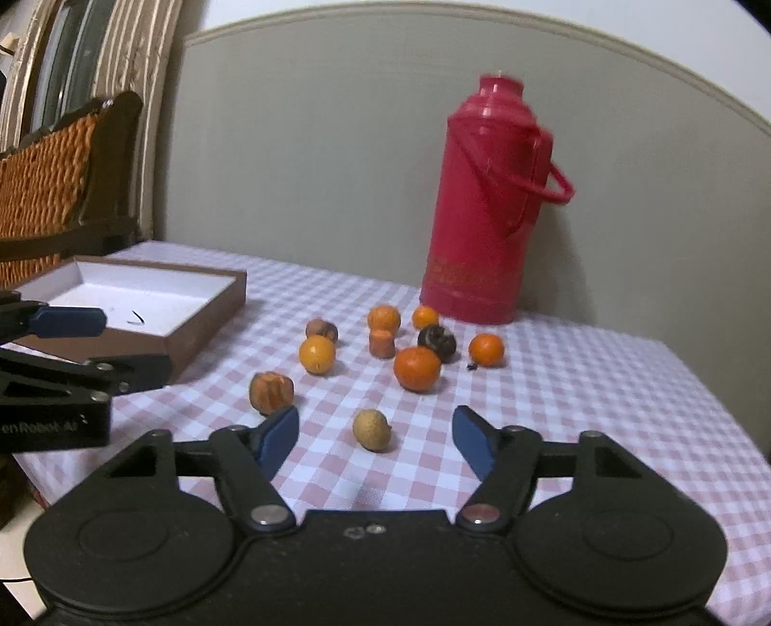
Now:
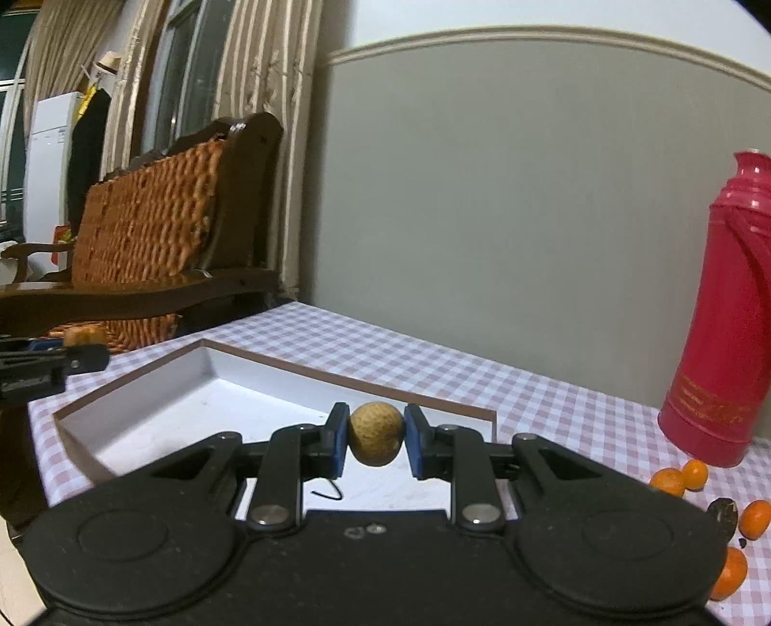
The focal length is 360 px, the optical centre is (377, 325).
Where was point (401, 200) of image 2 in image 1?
[224, 150]
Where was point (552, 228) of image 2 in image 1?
[331, 159]
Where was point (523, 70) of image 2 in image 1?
[320, 41]
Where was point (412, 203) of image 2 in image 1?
[232, 152]
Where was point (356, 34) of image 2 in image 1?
[206, 20]
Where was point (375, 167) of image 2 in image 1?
[207, 127]
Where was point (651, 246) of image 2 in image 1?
[412, 163]
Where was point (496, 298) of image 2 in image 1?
[291, 217]
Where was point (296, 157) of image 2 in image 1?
[151, 124]
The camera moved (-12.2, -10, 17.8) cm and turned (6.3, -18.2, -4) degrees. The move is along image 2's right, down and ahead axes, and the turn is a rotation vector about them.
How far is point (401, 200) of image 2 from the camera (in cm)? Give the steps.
Same point in image 1: (224, 150)
Lens distortion: too large to triangulate
Estimated depth ~ 60.8 cm
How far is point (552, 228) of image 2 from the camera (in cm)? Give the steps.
Same point in image 1: (331, 159)
Lens distortion: too large to triangulate
Estimated depth ~ 47.2 cm
